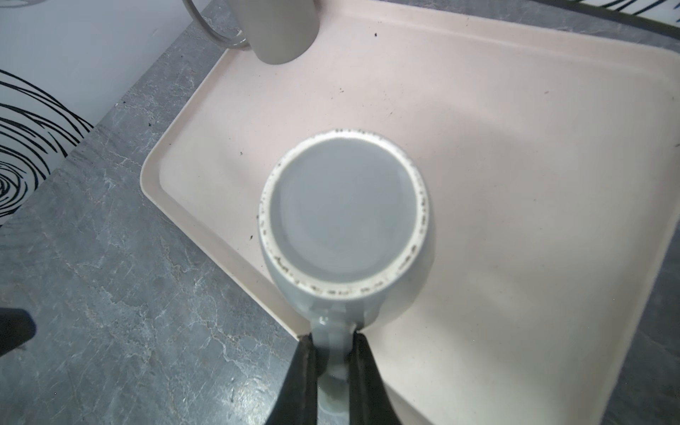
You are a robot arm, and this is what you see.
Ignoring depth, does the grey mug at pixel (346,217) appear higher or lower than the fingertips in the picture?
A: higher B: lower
A: higher
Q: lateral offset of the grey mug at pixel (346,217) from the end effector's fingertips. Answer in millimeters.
5 mm to the right
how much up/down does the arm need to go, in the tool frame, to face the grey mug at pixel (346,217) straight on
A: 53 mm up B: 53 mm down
A: 53 mm up
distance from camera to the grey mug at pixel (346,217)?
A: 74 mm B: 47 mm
A: 74 mm
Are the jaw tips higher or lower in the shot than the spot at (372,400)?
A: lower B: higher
B: higher
